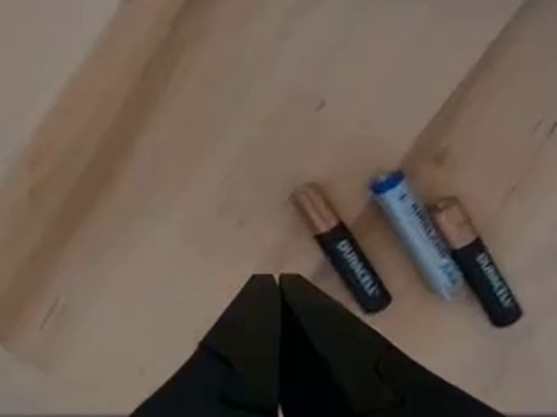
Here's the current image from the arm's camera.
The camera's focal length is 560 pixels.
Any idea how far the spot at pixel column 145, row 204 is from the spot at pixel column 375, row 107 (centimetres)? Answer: 7.3 cm
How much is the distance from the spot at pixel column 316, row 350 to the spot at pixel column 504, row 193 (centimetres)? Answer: 12.3 cm
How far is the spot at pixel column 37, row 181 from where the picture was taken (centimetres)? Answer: 15.8 cm
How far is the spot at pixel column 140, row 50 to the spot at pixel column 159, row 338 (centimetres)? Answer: 8.7 cm
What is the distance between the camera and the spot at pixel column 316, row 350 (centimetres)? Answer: 7.5 cm
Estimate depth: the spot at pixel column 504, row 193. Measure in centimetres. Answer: 17.8 cm
